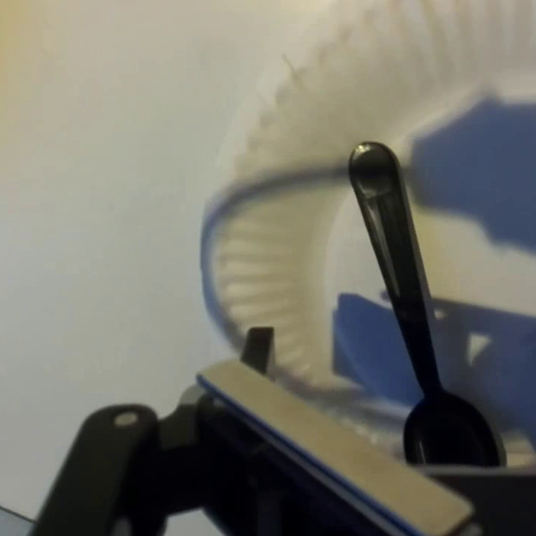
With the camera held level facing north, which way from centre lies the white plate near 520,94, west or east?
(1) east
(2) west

1

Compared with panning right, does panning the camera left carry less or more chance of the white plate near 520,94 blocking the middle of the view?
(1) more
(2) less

2

